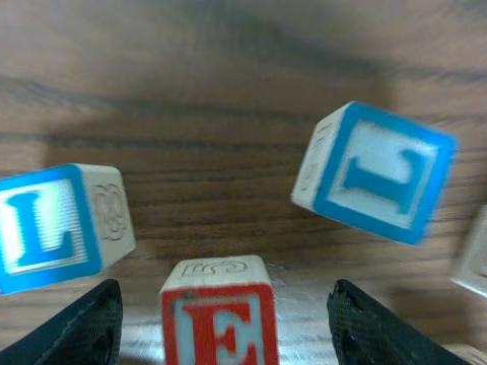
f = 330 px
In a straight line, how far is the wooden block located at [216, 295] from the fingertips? From the fingertips, the distance to the wooden block located at [216, 295] comes to 11 millimeters.
